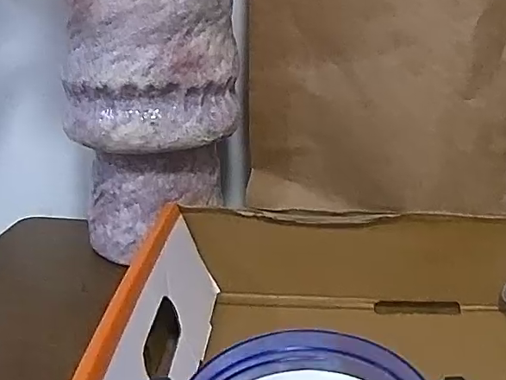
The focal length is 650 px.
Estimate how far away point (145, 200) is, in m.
0.452
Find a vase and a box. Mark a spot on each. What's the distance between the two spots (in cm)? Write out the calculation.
Vase: at (153, 66), depth ≈ 40.2 cm
Box: at (416, 284), depth ≈ 42.4 cm
Offset across the image ≈ 22.4 cm
Depth offset = 42.4 − 40.2 = 2.2 cm
Total distance = √(offset across the image² + depth offset²) = √(22.4² + 2.2²) = 22.5 cm
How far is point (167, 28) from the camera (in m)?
0.397
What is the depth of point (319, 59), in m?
0.460
